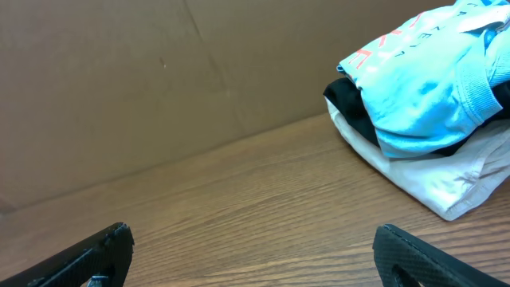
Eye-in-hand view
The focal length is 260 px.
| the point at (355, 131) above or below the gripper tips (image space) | above |
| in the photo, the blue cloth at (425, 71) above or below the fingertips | above |
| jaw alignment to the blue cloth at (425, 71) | 17.6 centimeters right / 2.8 centimeters up |
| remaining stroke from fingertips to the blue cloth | 19.9 centimeters |
